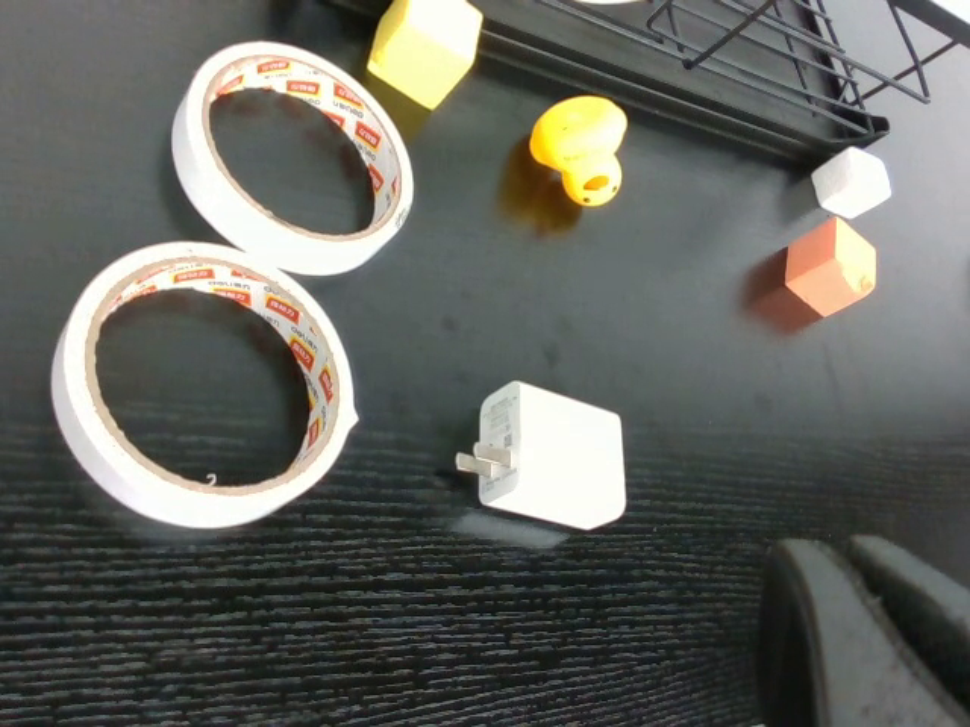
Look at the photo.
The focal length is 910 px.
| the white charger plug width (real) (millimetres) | 62 |
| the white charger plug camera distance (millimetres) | 354 |
